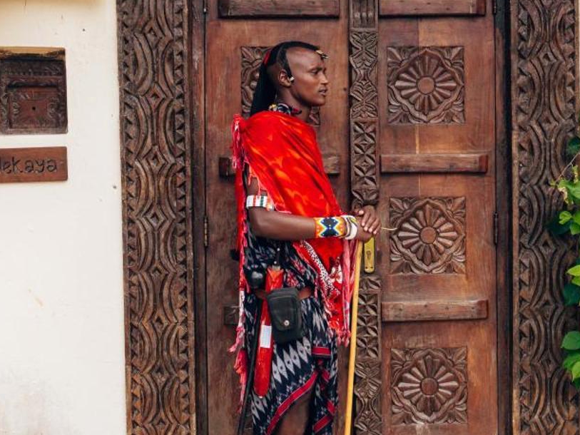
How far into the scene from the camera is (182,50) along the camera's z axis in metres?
3.75

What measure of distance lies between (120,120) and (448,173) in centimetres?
122

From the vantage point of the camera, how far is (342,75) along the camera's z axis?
380cm

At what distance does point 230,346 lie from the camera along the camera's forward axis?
3.89m

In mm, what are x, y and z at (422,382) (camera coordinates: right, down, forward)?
(504, 624, 3853)

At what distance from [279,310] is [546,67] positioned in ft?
4.42

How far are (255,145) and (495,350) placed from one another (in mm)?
1260

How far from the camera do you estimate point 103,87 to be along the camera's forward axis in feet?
12.3

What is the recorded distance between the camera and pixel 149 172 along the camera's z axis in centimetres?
377

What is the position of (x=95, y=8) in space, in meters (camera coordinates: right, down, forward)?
(-0.70, -0.76, 3.74)

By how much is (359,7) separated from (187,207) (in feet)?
3.20

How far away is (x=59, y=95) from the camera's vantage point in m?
3.84

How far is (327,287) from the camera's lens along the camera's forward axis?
3.52m

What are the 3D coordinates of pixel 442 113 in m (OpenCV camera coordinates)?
(0.58, -0.39, 3.80)

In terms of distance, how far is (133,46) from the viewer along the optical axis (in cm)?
375

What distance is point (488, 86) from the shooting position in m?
3.79
